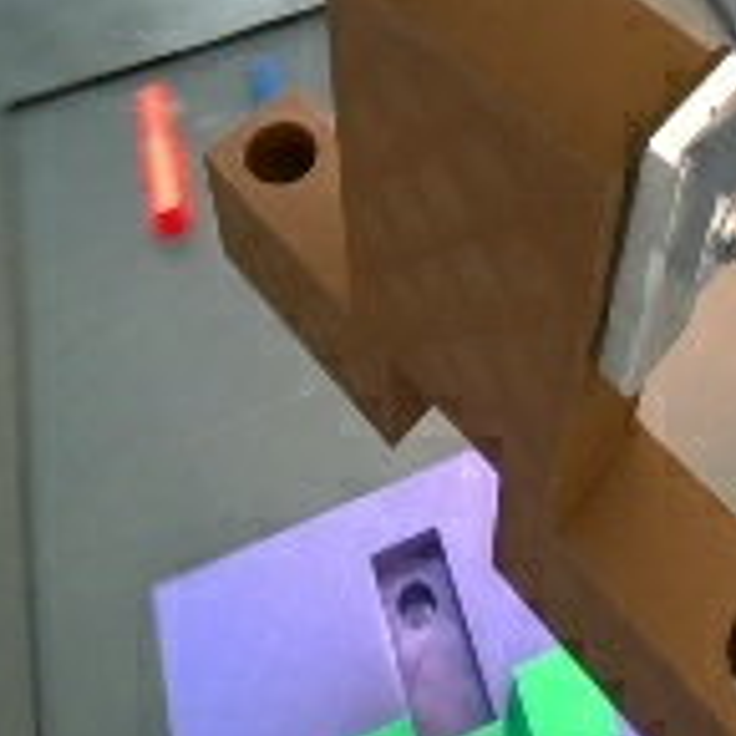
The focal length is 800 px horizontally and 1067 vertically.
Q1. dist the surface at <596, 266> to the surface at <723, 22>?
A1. 0.570 m

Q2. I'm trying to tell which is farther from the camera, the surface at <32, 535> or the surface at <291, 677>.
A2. the surface at <32, 535>

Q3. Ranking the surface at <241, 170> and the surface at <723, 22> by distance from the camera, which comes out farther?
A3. the surface at <723, 22>

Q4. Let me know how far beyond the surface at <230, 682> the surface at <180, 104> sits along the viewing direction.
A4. 0.253 m

